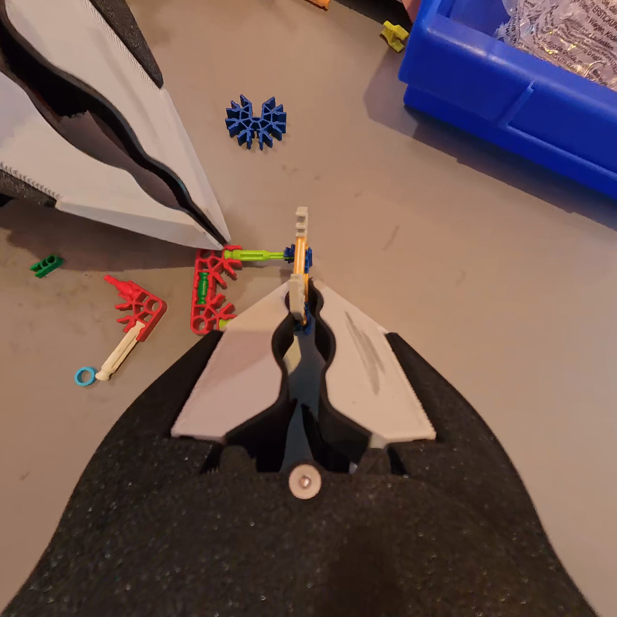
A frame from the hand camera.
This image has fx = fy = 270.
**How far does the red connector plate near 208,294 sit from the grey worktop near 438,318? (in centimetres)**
Best guess: 13.0 centimetres.

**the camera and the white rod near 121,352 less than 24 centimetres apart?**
Yes.

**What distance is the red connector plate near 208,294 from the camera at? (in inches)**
Depth: 5.7 inches.

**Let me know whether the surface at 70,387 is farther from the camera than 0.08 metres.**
Yes.

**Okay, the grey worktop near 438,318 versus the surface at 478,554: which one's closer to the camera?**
The closer one is the surface at 478,554.

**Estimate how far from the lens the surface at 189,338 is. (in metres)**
I'd estimate 0.145 metres.

